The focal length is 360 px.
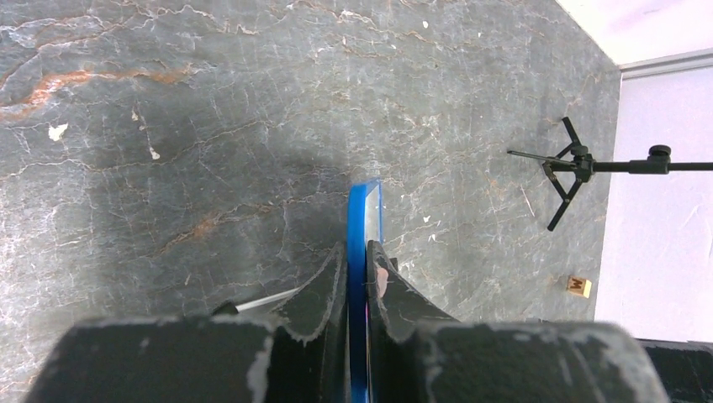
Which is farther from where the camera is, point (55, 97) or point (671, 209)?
point (671, 209)

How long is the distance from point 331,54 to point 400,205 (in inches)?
6.16

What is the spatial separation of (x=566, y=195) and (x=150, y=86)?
55.2cm

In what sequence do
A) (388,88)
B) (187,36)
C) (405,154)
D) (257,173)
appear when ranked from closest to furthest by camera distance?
(187,36), (257,173), (388,88), (405,154)

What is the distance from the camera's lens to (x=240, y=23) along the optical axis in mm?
253

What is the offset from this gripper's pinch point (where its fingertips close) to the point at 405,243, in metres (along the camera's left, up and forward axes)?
(-0.047, -0.024, 0.229)

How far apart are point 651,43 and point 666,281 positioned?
470mm

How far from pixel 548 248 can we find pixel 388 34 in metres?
0.45

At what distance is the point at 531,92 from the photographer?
52.6 cm

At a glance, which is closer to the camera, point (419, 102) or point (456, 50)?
point (419, 102)

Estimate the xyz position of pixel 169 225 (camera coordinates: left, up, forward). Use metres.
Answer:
(0.125, -0.015, 0.235)

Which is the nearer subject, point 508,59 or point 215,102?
point 215,102

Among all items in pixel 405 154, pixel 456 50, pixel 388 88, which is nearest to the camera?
pixel 388 88

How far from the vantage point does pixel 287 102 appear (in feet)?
0.92

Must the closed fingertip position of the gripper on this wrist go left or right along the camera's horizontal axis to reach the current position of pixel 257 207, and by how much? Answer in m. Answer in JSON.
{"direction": "left", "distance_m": 0.076}

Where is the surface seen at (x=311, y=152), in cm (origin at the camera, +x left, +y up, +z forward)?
(4.2, 4.1, 29.8)

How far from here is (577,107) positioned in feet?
2.08

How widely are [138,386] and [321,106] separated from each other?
0.29 m

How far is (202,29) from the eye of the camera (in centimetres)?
23.8

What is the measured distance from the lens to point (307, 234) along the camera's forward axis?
0.30 metres

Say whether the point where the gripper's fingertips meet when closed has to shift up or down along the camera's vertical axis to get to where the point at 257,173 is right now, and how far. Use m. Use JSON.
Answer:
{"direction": "up", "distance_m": 0.040}

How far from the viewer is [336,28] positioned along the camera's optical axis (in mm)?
304

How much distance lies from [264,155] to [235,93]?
48 millimetres

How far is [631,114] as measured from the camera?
0.79m

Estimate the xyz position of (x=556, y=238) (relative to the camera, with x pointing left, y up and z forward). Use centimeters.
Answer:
(-33.2, -6.0, 61.8)

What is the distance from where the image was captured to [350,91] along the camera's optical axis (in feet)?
1.04

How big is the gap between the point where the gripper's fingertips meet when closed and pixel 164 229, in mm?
151
